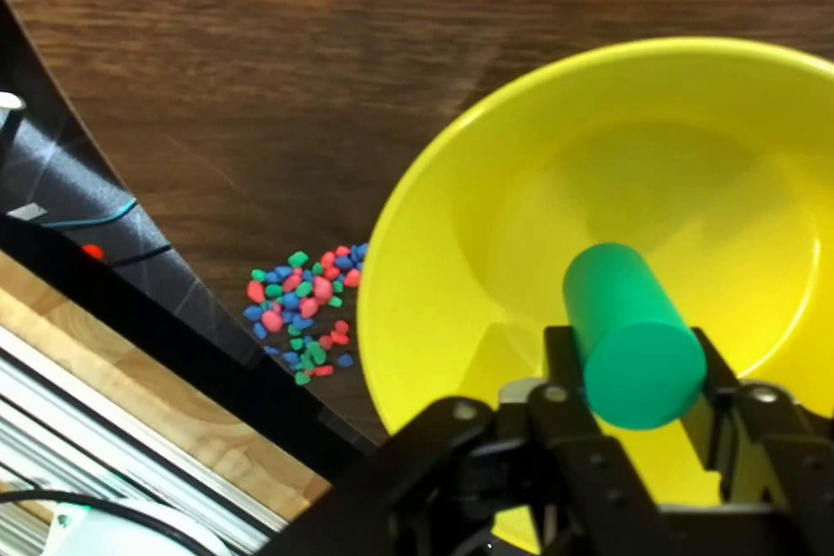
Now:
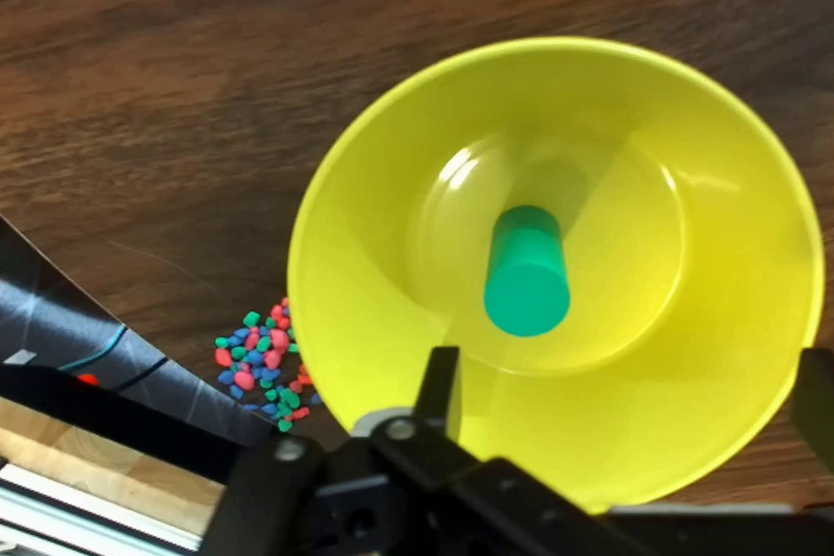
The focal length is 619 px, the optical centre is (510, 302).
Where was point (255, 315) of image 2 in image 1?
[302, 257]
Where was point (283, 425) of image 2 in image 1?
[300, 378]
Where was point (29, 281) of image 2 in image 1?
[52, 128]
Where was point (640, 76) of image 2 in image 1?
out of view
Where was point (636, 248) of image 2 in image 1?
[745, 297]
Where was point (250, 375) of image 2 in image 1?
[279, 317]
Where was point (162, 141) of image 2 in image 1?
[252, 38]
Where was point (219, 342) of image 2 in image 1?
[255, 275]
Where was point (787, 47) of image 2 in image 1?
out of view
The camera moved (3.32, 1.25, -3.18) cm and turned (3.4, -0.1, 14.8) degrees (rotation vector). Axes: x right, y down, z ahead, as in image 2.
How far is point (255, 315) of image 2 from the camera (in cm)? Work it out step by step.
In image 1: (302, 257)
Lens distortion: small
Corrected for the turn = (302, 257) rotated by (-3.4, 0.1, -14.8) degrees = (303, 348)
Shift in x = 303 - 255 = 48 px
Pixels from centre = 303 - 510 = -207 px
Depth = (focal length * move right - pixels from centre * move ahead) / shift = (619 * 3.32 - (-207) * (-3.18)) / 48 = (2055.08 - 658.26) / 48 = 1396.82 / 48 = 29.1 cm
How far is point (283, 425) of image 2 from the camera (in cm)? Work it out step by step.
In image 1: (300, 378)
Lens distortion: small
Corrected for the turn = (300, 378) rotated by (-3.4, 0.1, -14.8) degrees = (330, 467)
Shift in x = 330 - 283 = 47 px
Pixels from centre = 330 - 510 = -180 px
Depth = (focal length * move right - pixels from centre * move ahead) / shift = (619 * 3.32 - (-180) * (-3.18)) / 47 = (2055.08 - 572.4) / 47 = 1482.68 / 47 = 31.5 cm
